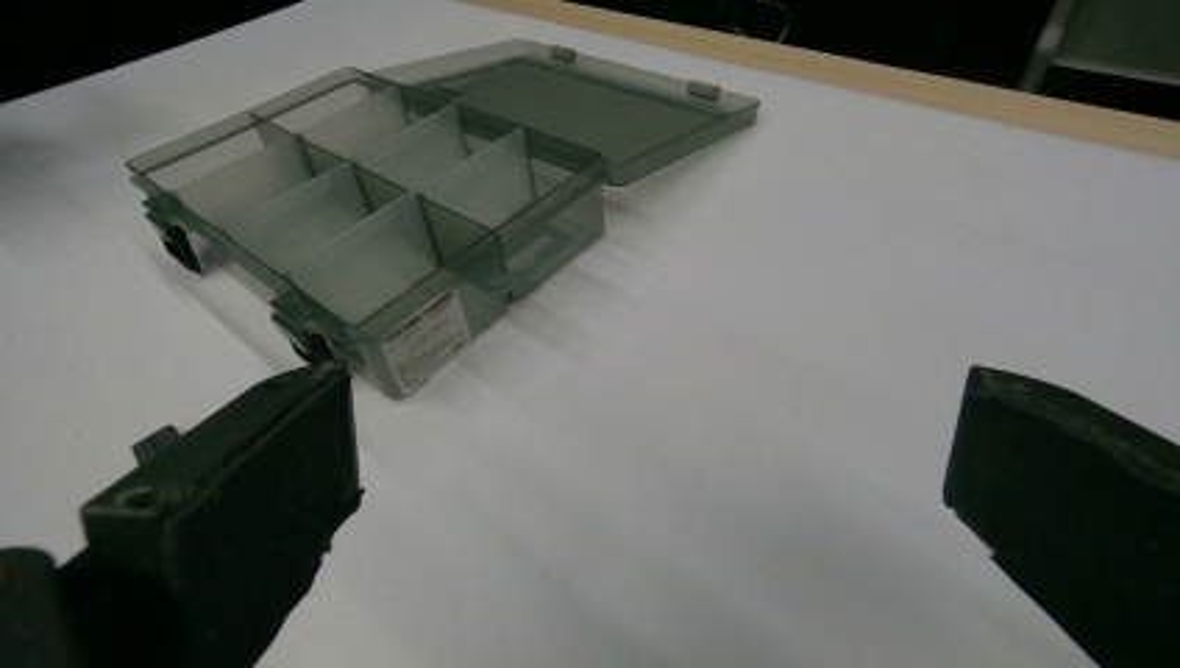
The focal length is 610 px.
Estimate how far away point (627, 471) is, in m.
0.198
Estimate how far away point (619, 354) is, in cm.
23.4
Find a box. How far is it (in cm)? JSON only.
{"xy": [396, 190], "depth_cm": 26.1}
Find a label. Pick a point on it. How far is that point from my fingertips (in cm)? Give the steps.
Where the fingertips would meet: pixel (636, 369), depth ~ 11.2 cm
Label: pixel (432, 338), depth ~ 22.4 cm
Ahead = object depth - fingertip depth = 22.4 - 11.2 = 11.2 cm
Right of the fingertips ~ -6.7 cm
Down from the fingertips ~ -0.5 cm
Total distance = sqrt(ahead**2 + right**2 + down**2) = sqrt(11.2**2 + (-6.7)**2 + (-0.5)**2) = 13.1 cm
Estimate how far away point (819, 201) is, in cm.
29.2
